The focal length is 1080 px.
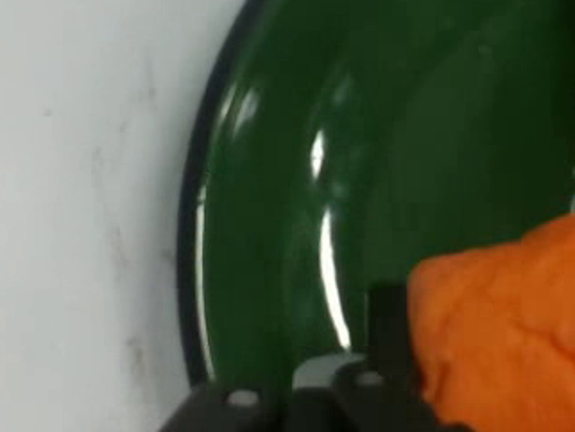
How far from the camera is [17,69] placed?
0.895ft

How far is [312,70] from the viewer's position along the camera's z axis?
0.241 metres

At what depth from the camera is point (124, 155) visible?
26.6 cm

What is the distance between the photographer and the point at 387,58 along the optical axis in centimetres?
24.6

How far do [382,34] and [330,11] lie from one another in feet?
0.047

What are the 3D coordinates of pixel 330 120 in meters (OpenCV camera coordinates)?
(0.010, -0.022, 0.246)

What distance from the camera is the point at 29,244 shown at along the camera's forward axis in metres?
0.268

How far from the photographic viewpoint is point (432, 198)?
246 millimetres

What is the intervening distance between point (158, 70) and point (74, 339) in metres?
0.068

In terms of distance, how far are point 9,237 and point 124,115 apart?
4.0 centimetres

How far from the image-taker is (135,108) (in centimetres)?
26.7

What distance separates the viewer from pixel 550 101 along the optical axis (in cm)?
24.4

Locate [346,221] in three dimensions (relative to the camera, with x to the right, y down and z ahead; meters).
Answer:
(0.013, 0.001, 0.247)

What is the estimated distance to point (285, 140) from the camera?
0.789ft

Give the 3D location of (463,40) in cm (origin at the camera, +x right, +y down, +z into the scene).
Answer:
(4.1, -4.1, 24.7)

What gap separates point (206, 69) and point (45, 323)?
0.236 ft

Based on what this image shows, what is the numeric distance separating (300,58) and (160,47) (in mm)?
45

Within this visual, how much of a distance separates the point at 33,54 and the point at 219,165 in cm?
7.2
